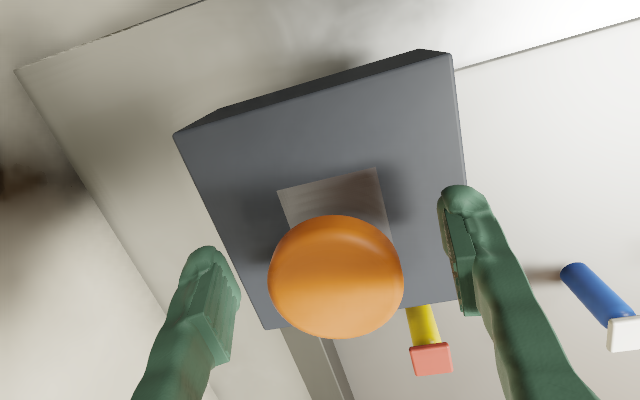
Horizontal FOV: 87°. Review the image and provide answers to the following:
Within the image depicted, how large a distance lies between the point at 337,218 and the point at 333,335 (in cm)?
4.5

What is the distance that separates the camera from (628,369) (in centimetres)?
29.5

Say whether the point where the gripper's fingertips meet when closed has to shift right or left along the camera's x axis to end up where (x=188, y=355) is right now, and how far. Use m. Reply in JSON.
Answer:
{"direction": "left", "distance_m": 0.042}

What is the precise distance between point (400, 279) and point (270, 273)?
0.04 m

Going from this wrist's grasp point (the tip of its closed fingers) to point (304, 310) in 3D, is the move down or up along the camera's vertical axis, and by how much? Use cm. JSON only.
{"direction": "down", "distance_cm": 2.0}

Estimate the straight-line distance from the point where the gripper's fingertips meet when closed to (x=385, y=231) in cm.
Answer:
3.6

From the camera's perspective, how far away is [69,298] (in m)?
0.23

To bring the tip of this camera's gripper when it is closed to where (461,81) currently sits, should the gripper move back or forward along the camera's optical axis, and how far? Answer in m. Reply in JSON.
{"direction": "forward", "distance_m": 0.070}

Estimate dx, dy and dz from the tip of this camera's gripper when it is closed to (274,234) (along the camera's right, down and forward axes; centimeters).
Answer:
(-2.7, -0.3, 3.0)

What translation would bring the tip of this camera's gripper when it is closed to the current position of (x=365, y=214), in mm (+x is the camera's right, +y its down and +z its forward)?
(16, -13, 21)

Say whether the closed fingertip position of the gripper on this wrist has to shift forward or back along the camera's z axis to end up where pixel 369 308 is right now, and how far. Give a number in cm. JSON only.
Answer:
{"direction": "back", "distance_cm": 1.8}

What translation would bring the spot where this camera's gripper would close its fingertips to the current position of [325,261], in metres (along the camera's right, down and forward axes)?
(-0.003, 0.000, -0.025)

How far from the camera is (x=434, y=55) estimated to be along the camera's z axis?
0.13 meters

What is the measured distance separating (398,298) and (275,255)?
4.4 centimetres

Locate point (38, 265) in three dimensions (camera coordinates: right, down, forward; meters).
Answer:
(-0.182, 0.042, 0.217)

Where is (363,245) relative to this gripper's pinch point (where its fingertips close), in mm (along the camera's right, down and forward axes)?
(9, -5, -28)

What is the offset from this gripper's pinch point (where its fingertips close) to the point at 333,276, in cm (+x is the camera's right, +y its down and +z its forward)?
(0.0, 0.6, -2.3)

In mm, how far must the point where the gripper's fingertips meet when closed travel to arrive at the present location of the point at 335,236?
30

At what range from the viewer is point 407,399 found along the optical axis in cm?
33.4

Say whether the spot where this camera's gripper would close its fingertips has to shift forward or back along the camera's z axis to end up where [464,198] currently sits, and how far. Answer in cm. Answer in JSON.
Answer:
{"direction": "back", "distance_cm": 2.2}
